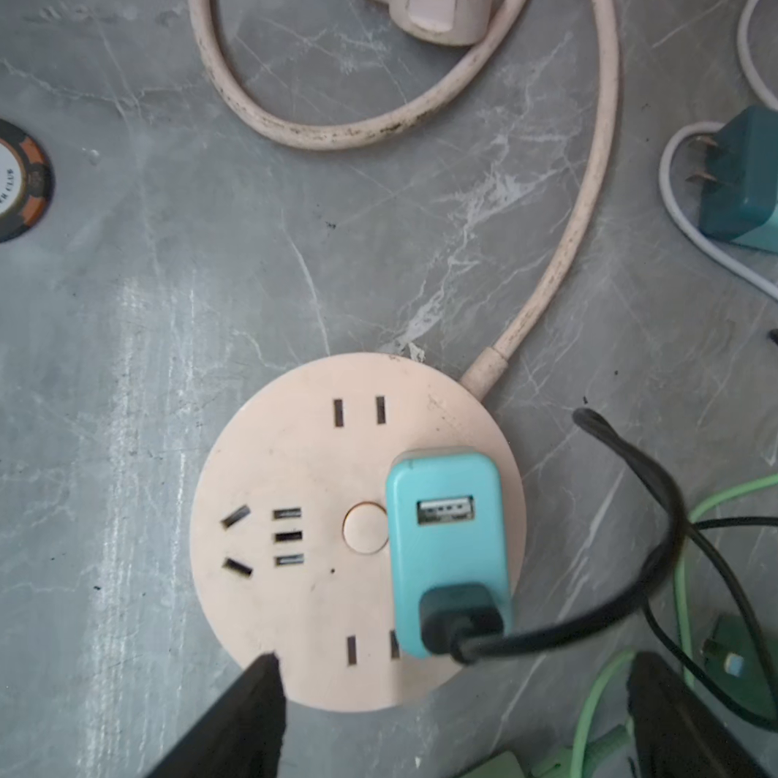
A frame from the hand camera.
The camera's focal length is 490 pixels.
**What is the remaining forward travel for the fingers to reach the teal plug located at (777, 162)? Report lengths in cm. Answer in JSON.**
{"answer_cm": 14}

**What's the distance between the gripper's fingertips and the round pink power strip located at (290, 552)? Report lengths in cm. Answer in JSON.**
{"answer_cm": 7}

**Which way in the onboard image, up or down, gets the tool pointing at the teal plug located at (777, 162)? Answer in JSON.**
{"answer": "up"}

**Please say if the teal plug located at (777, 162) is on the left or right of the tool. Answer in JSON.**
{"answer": "right"}

